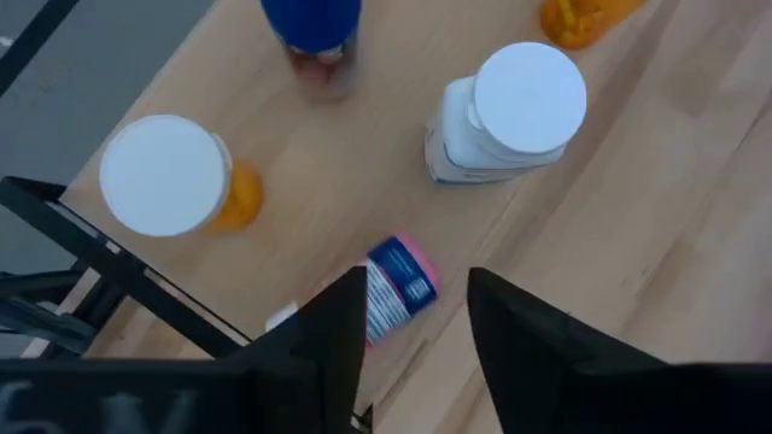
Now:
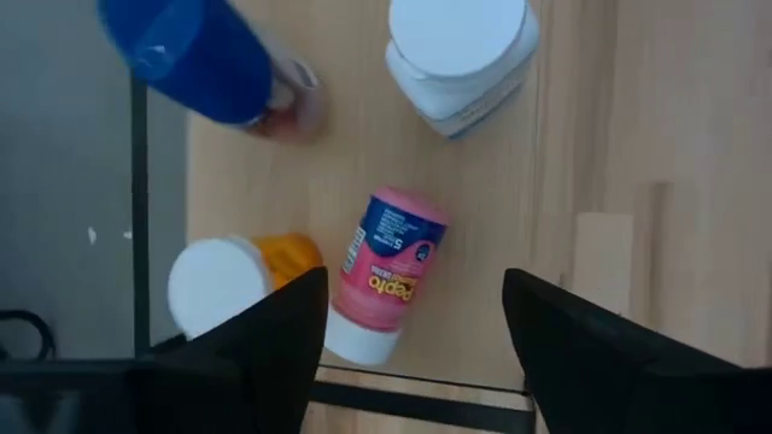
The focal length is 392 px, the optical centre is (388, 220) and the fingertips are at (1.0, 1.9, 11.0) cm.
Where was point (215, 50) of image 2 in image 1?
out of view
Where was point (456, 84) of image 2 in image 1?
[492, 149]
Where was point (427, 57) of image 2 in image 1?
[494, 115]
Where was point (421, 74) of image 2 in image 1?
[477, 123]
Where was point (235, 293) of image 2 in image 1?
[184, 192]
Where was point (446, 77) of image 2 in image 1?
[492, 139]
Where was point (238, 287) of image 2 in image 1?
[190, 187]
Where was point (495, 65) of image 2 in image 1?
[526, 156]
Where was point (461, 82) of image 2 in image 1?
[497, 150]
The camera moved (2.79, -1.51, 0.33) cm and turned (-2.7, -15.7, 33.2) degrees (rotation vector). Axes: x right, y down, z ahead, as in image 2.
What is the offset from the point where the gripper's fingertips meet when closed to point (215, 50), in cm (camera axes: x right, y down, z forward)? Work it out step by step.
Same point in image 1: out of view, so can't triangulate
Estimated depth ≈ 12.7 cm
Right of the camera = (x - centre x) * depth / focal length = (215 - 388) * 12.7 / 392 = -5.6 cm
Down from the camera = (y - centre y) * depth / focal length = (50 - 220) * 12.7 / 392 = -5.5 cm
Offset = (right, down, depth) - fingertips = (-5.6, -5.5, 12.7) - (1.0, 1.9, 11.0) = (-6.6, -7.4, 1.7) cm
Between the fingers? no
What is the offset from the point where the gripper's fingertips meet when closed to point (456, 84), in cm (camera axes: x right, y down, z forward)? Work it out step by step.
Same point in image 1: (492, 149)
Lens distortion: small
With the camera's turn undone = (492, 149) rotated by (2.7, 15.7, -33.2) degrees = (544, 39)
Shift in x = 544 - 456 = 88 px
Pixels from centre = 544 - 388 = 156 px
Depth = (focal length * move right - pixels from centre * move ahead) / shift = (392 * 2.79 - 156 * 0.33) / 88 = (1093.68 - 51.48) / 88 = 1042.2 / 88 = 11.8 cm
Right of the camera = (x - centre x) * depth / focal length = (456 - 388) * 11.8 / 392 = 2.0 cm
Down from the camera = (y - centre y) * depth / focal length = (84 - 220) * 11.8 / 392 = -4.1 cm
Offset = (right, down, depth) - fingertips = (2.0, -4.1, 11.8) - (1.0, 1.9, 11.0) = (1.0, -6.0, 0.8) cm
Between the fingers? no
